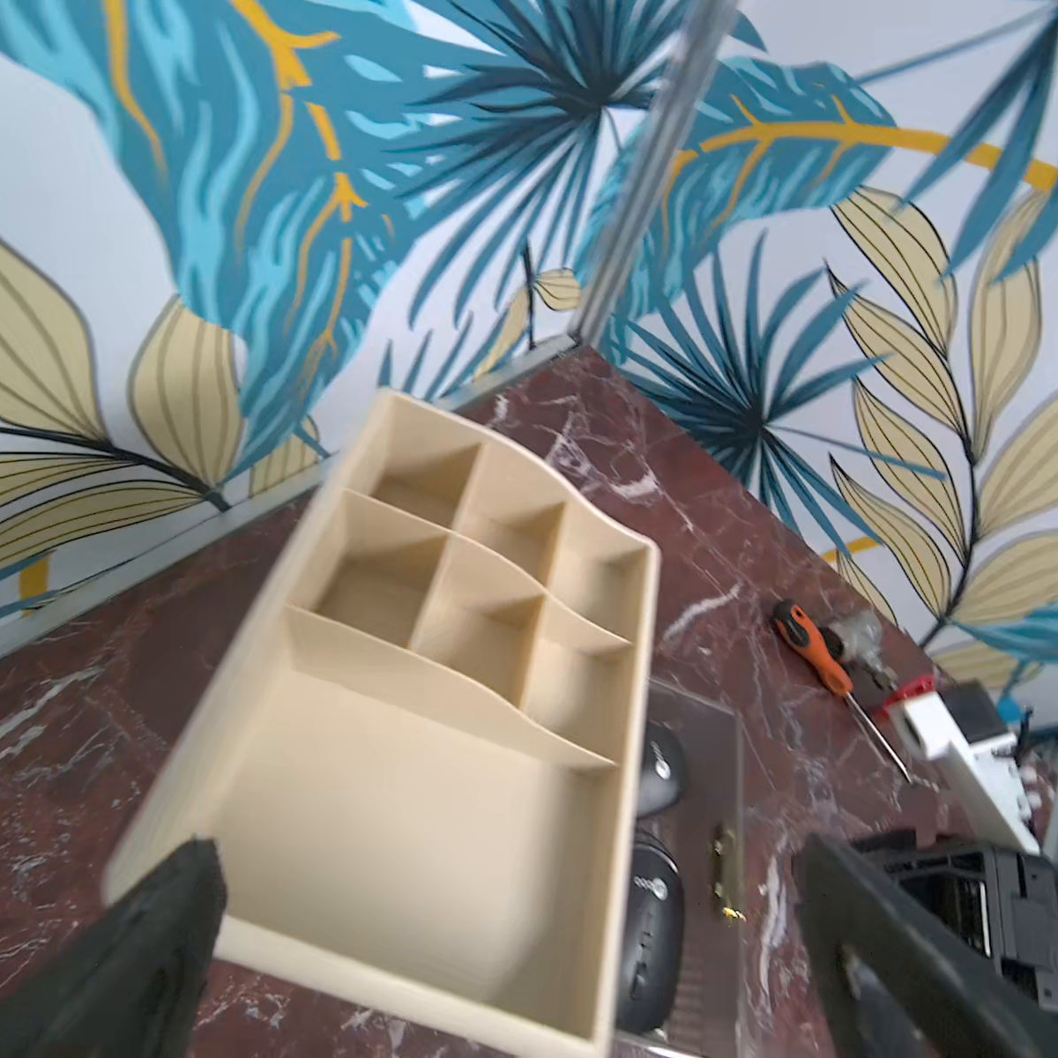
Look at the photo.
**Question:** The beige organizer @ x=412, y=736 — how wide is it in reality (mm)?
**Answer:** 162 millimetres

**Question:** What is the depth value of the black mouse @ x=664, y=755 (mm)?
**Answer:** 398 millimetres

**Question:** I'd like the distance from the camera to the orange screwdriver @ x=800, y=633. Use mm.
**Answer:** 609 millimetres

